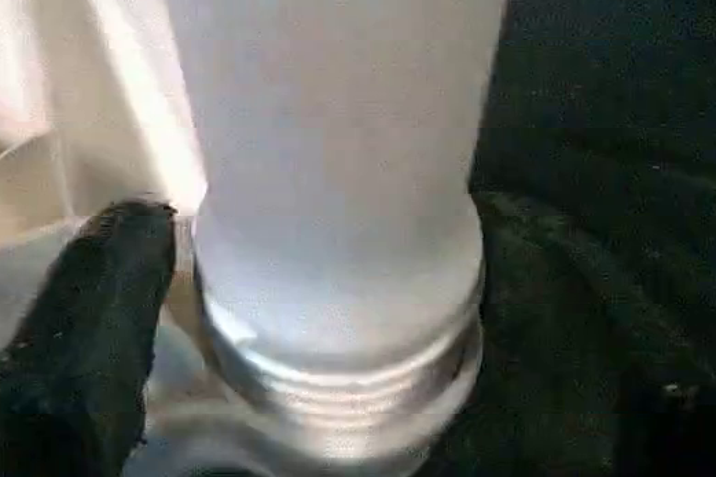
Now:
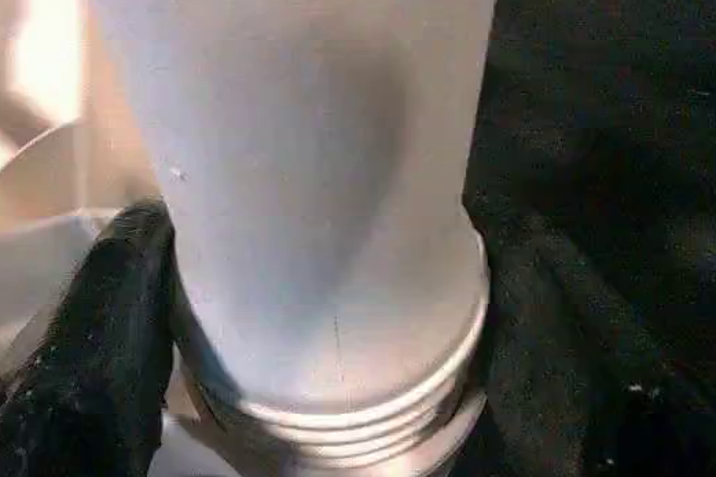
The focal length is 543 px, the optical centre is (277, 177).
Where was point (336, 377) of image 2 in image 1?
moved
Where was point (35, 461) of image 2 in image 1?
on the gripper
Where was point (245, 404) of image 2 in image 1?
moved
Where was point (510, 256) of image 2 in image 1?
on the gripper
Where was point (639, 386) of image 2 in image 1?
on the gripper
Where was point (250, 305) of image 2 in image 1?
moved
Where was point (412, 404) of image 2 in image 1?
moved
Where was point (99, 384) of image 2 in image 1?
on the gripper
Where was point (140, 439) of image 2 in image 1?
on the gripper
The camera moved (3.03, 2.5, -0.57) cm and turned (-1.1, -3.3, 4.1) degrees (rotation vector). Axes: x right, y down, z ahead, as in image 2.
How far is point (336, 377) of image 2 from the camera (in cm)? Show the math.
In image 1: it moved, so can't triangulate
Depth by eye ≈ 7.5 cm
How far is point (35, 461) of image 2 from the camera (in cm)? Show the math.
In image 1: it moves with the camera, so can't triangulate
Depth by eye ≈ 5.3 cm
